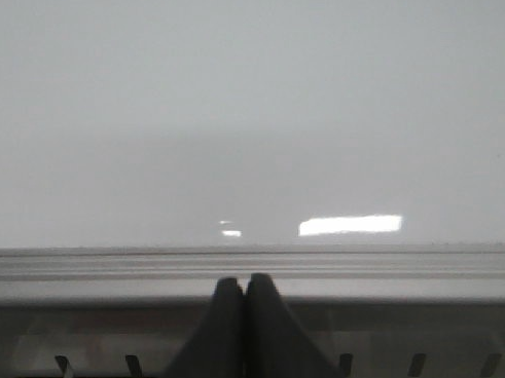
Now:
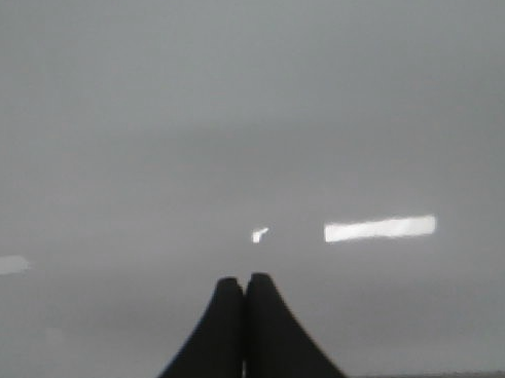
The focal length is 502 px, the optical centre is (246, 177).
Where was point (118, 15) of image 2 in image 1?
out of view
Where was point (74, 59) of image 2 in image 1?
out of view
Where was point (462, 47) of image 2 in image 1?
out of view
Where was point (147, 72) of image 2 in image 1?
out of view
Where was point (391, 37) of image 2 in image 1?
out of view
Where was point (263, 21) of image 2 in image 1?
out of view
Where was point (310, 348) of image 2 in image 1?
on the gripper
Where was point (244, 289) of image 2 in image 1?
on the gripper
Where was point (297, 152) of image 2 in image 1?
out of view
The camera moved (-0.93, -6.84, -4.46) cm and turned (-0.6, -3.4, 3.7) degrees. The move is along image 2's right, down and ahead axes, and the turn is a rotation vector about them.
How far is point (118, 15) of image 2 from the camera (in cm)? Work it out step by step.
In image 1: out of view, so can't triangulate
Depth ≈ 23.6 cm
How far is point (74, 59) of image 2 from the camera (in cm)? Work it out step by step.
In image 1: out of view, so can't triangulate
Depth ≈ 23.8 cm
